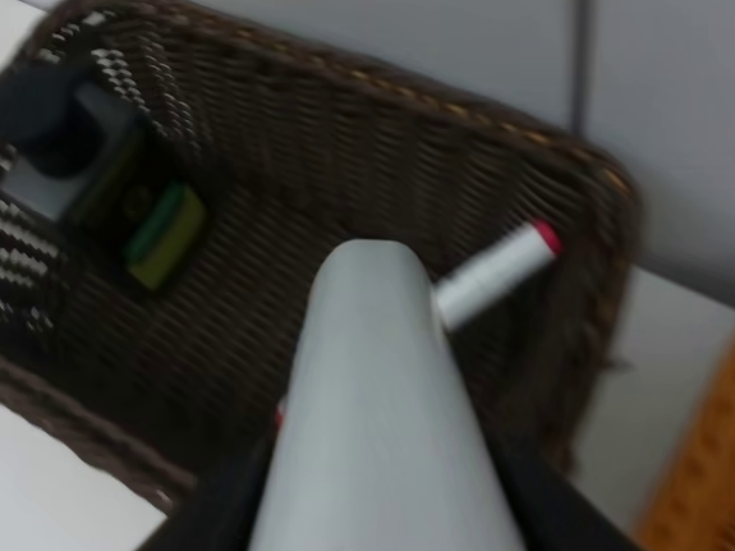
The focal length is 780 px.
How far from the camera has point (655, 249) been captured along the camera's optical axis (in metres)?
0.443

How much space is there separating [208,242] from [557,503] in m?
0.417

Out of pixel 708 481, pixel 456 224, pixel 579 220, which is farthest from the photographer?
pixel 456 224

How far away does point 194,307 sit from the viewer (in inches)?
18.60

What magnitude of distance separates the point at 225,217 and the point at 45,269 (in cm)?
11.2

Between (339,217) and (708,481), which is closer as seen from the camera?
(708,481)

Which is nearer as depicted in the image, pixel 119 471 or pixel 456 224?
pixel 119 471

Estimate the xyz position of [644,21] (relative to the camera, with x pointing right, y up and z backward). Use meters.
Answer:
(0.110, 0.101, -0.312)

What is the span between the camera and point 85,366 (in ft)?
1.532

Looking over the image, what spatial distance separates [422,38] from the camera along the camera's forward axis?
15.42 inches

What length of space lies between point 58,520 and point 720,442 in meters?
0.333

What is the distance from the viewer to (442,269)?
18.20 inches

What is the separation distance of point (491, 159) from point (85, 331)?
0.882 ft

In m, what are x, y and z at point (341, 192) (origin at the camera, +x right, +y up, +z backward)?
(-0.015, 0.050, -0.464)

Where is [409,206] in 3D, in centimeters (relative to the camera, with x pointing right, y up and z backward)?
(2.4, 3.9, -43.9)

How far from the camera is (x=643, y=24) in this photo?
1.030ft

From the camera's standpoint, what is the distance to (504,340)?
40.9cm

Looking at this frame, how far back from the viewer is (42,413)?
13.52 inches

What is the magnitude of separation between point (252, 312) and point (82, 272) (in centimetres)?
11.5

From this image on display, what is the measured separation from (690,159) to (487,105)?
97mm

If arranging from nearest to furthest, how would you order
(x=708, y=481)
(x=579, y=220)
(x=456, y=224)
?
1. (x=708, y=481)
2. (x=579, y=220)
3. (x=456, y=224)

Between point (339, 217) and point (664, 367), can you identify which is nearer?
point (664, 367)

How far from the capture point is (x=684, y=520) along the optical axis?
301mm
